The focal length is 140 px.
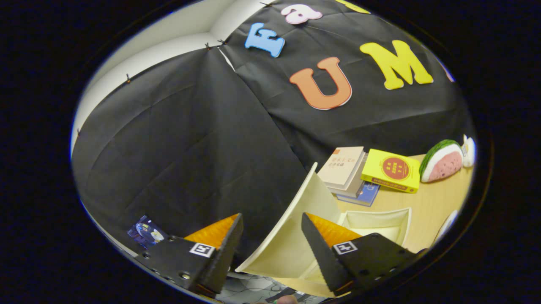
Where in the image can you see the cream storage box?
(407, 226)

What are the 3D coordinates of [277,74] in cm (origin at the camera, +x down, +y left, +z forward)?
(-58.7, -1.9, 72.6)

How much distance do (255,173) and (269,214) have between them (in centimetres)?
36.1

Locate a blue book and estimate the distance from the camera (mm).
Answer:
[367,194], 435 mm

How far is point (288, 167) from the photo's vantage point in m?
0.938

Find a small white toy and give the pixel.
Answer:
(468, 150)

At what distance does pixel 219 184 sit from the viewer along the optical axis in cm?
74.5

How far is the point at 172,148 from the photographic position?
1.859 ft

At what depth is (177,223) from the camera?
549 millimetres

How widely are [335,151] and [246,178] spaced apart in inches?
22.08

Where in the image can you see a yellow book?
(391, 170)

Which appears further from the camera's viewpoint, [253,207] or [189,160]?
[253,207]

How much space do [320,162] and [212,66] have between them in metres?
1.109

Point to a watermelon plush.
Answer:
(441, 160)

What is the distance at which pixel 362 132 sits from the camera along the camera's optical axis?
2.112 ft

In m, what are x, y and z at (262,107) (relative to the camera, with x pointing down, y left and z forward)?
(-0.364, 0.083, 0.868)

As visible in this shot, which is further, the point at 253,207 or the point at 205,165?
the point at 253,207

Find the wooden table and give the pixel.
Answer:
(435, 200)

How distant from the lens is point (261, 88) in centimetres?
81.9

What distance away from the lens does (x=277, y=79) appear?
0.748m

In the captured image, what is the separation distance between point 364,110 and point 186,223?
1.271 meters

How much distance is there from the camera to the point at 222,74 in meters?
0.711

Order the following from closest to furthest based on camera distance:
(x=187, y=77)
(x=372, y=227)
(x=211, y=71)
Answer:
(x=372, y=227), (x=187, y=77), (x=211, y=71)
